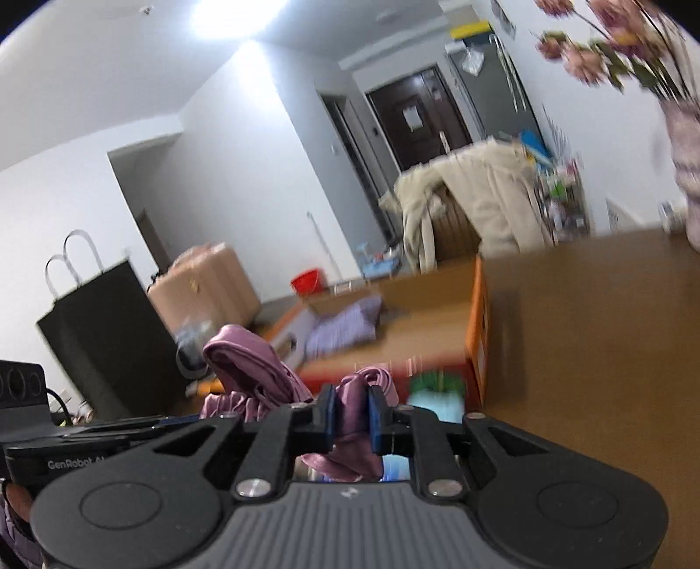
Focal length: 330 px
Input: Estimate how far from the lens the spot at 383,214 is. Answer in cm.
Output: 385.5 centimetres.
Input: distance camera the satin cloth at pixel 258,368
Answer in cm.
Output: 15.5 centimetres.
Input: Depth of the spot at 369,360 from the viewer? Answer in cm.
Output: 45.2 centimetres.
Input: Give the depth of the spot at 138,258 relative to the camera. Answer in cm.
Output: 245.6 centimetres.
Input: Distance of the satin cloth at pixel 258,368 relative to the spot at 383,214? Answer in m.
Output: 3.939 metres.
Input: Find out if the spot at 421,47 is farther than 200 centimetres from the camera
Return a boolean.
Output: True
